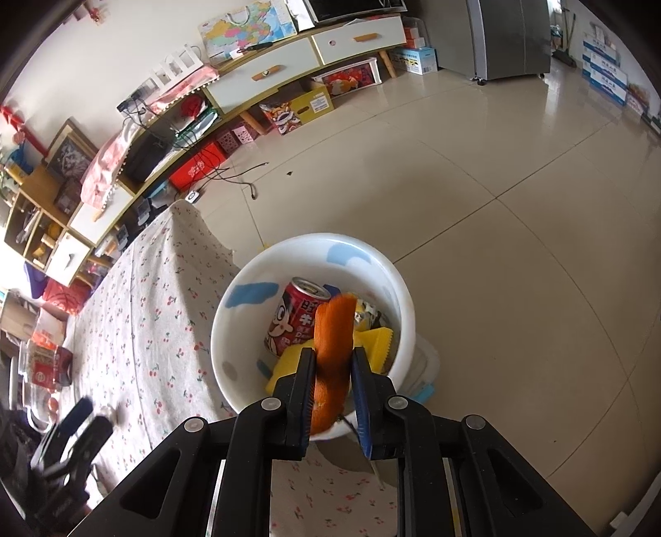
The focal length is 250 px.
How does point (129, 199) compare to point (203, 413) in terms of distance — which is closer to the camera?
point (203, 413)

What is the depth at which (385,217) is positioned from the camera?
0.61 metres

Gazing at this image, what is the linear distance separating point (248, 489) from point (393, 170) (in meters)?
0.77

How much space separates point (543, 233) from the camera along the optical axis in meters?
0.46

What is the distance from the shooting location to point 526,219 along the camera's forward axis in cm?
48.7

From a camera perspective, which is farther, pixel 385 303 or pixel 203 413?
pixel 385 303

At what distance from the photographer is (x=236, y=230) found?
764 mm

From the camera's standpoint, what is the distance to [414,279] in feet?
1.71

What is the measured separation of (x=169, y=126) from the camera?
80.3cm

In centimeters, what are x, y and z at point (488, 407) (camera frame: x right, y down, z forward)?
(29.2, 21.9, 37.4)

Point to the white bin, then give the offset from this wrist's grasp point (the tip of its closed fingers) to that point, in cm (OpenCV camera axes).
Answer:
(231, 331), offset (-10.4, 0.5, 11.5)

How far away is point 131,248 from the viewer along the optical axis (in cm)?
35.7

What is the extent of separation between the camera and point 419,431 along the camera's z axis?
63 millimetres

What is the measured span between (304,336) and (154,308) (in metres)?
0.20

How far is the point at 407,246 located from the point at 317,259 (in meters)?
0.35

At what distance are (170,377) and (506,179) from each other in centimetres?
85.2

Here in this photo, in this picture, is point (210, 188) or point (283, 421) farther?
point (210, 188)

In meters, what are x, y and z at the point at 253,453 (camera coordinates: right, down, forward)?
(-0.020, 0.043, 0.055)
